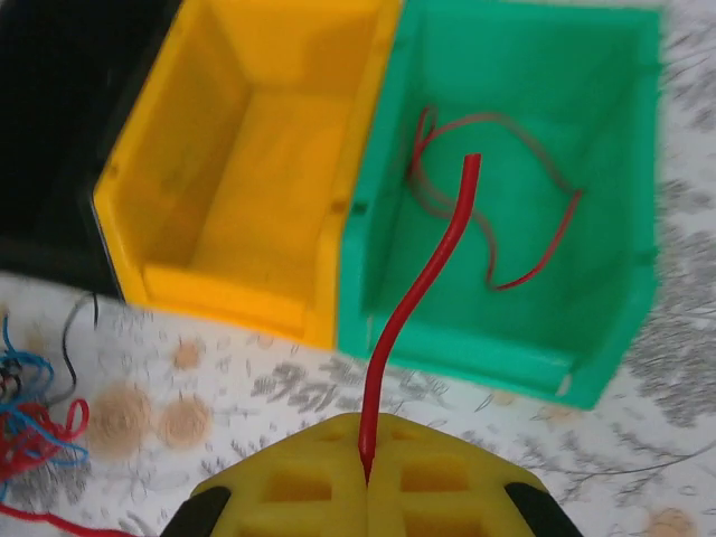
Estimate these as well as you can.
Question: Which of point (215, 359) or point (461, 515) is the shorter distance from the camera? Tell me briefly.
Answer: Point (461, 515), it seems.

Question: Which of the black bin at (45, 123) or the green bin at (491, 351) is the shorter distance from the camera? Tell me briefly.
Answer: The green bin, it seems.

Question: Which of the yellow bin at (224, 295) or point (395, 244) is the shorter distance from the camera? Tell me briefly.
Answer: The yellow bin at (224, 295), it seems.

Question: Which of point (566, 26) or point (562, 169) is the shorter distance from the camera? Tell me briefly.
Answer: Point (566, 26), it seems.

